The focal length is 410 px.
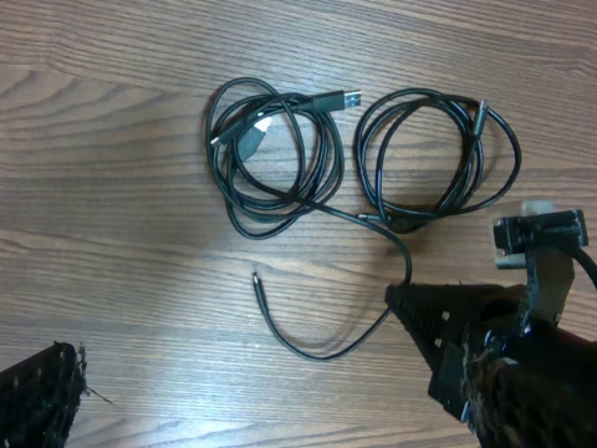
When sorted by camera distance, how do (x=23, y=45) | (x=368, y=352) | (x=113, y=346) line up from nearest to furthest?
1. (x=23, y=45)
2. (x=113, y=346)
3. (x=368, y=352)

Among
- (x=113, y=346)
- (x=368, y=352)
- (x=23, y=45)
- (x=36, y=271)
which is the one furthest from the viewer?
(x=368, y=352)

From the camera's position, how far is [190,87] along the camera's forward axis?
0.308 m

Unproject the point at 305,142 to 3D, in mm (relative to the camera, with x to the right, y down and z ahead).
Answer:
(5, -67, 334)

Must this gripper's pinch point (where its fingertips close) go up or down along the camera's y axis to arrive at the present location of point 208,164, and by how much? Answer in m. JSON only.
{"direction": "up", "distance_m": 0.081}

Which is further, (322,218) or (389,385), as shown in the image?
(389,385)

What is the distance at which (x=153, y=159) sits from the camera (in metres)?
0.313

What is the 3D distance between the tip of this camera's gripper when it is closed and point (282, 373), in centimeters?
29.8

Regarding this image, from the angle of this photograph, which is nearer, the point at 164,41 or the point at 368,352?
the point at 164,41

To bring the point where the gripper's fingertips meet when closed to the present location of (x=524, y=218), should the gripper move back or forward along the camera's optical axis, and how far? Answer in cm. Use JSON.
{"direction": "forward", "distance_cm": 14.3}

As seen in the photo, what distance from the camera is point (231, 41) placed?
0.307 m

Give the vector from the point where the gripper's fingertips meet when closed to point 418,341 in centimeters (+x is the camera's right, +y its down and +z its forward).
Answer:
(9.2, 5.1, 20.0)

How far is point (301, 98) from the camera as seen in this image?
0.322 meters

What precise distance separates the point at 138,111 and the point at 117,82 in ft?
0.082

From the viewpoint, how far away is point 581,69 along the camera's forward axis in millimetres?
373

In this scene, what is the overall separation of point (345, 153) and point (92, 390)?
298 mm

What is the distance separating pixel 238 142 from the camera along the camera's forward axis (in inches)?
12.52

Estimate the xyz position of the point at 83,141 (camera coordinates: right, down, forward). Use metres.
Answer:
(-0.163, -0.063, 0.299)

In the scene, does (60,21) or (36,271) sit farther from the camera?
(36,271)

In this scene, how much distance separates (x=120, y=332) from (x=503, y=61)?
0.403 meters

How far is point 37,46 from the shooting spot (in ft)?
0.921

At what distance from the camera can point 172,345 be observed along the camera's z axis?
0.346 metres

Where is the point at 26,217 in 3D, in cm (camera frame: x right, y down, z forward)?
(-21.0, -0.5, 30.2)

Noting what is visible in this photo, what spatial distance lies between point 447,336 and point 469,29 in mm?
255

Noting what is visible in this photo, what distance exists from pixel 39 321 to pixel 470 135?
39.7cm

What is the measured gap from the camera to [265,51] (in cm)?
31.4

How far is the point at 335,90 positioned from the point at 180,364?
0.269 metres
